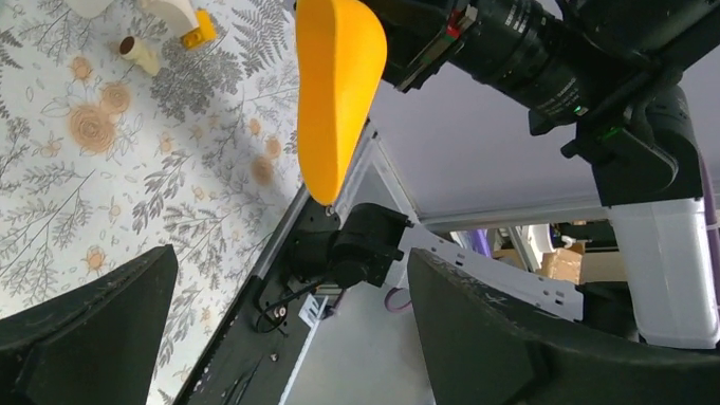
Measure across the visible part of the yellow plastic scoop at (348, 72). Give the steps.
Actual size: about 4.4 cm
Opposite edges: (299, 72), (382, 72)
Apparent size = 382 - 299 = 83 px
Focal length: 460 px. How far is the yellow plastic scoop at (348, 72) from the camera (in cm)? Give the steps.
Distance from the camera = focal length * actual size / apparent size = 460 * 4.4 / 83 = 24.4 cm
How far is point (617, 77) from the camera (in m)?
0.285
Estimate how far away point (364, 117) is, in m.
0.235
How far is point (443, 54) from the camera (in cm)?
26.8
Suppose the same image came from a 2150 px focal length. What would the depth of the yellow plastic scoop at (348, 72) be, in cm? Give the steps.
Distance from the camera = focal length * actual size / apparent size = 2150 * 4.4 / 83 = 114.0 cm
